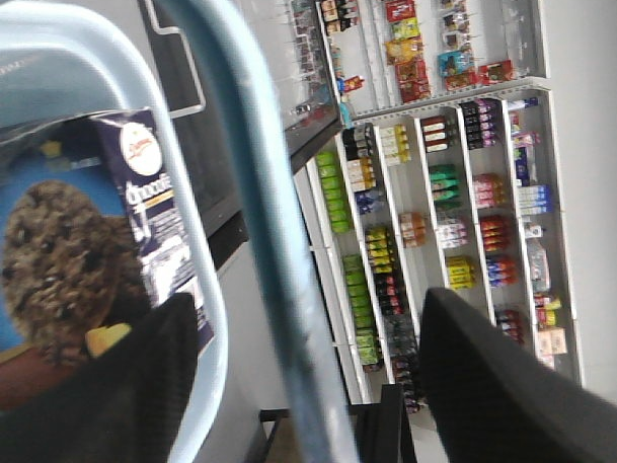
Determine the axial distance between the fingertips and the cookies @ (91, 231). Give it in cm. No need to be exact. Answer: 9 cm
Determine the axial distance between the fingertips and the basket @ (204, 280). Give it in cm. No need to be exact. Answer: 12 cm
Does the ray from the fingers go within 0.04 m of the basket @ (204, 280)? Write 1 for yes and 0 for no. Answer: 0
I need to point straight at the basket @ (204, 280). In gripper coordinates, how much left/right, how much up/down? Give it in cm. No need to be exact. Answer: 5 cm left, then 6 cm down
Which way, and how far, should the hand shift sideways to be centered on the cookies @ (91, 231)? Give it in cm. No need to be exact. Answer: 9 cm left
